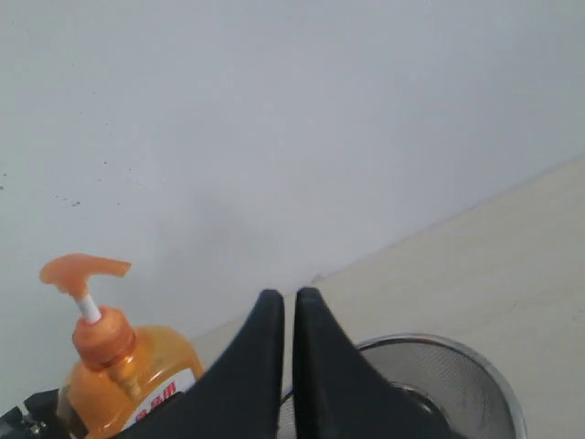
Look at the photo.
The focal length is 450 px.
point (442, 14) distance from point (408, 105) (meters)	0.12
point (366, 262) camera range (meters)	0.70
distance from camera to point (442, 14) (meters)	0.56
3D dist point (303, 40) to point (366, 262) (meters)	0.34
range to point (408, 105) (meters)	0.61
